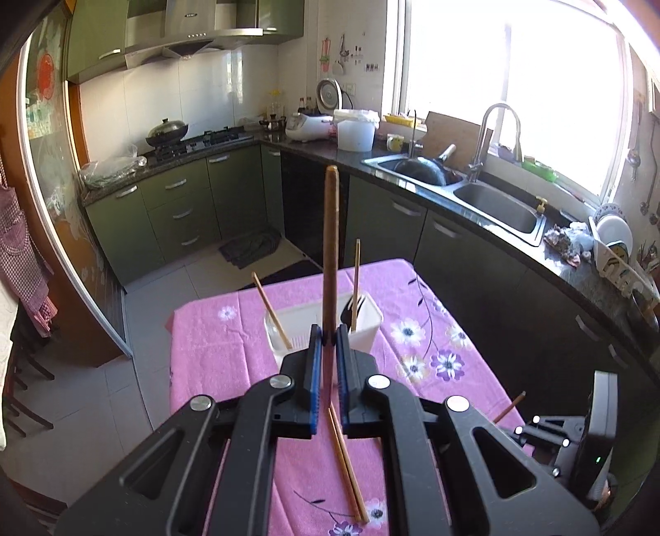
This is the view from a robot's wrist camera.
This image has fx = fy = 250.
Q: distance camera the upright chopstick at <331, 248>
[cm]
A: 10.5 centimetres
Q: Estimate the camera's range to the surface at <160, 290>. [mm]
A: 1508 millimetres
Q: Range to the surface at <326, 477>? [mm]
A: 278 millimetres
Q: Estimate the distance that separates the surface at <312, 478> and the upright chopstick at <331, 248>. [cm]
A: 35.5 centimetres
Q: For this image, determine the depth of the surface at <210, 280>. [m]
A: 1.619 metres
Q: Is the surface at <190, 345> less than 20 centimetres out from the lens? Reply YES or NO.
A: NO
